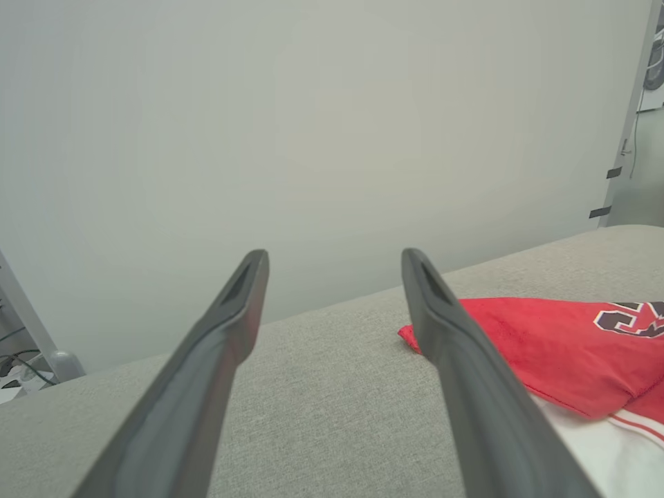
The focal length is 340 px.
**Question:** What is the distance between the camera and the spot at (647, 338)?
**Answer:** 28.4 cm.

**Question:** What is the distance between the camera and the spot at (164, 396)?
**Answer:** 6.1 cm.

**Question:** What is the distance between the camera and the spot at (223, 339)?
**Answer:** 7.4 cm.

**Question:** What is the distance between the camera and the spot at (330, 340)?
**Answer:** 37.7 cm.

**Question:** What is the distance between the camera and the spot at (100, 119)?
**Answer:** 45.0 cm.

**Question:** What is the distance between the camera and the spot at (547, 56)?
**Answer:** 58.5 cm.

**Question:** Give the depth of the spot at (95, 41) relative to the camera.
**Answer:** 40.9 cm.

